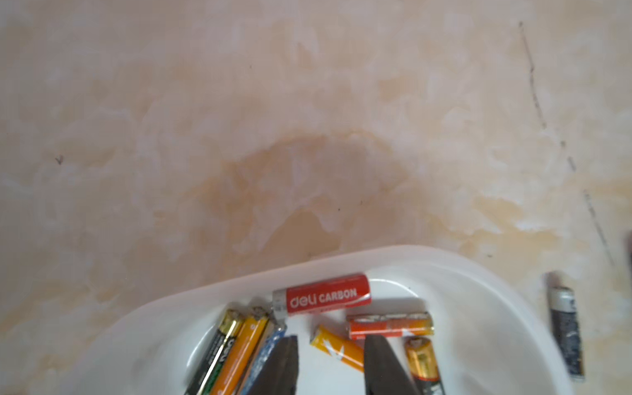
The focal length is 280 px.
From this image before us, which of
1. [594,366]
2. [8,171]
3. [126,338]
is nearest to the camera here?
[126,338]

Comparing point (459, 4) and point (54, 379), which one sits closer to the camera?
point (54, 379)

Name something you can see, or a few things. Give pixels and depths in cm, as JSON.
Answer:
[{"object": "small cylindrical batteries", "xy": [323, 296], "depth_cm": 13.9}]

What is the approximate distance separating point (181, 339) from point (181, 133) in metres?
0.106

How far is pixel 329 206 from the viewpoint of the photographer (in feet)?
0.525

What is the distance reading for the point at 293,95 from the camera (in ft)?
0.555

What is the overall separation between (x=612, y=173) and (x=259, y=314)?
0.717 feet

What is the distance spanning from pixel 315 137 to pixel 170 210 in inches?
3.60

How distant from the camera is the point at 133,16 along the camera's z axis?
7.01 inches

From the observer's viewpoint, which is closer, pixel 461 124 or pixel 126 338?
pixel 126 338

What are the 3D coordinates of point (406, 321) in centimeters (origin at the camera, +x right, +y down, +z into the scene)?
(4.6, 5.9, 14.1)

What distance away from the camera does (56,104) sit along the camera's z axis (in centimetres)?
17.1

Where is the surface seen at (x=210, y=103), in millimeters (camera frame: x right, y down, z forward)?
(-63, -53, 170)

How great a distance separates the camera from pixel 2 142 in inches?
6.65

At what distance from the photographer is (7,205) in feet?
0.538

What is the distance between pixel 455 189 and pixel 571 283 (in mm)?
81

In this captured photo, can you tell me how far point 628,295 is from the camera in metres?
0.150

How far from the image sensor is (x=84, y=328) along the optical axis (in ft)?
0.507
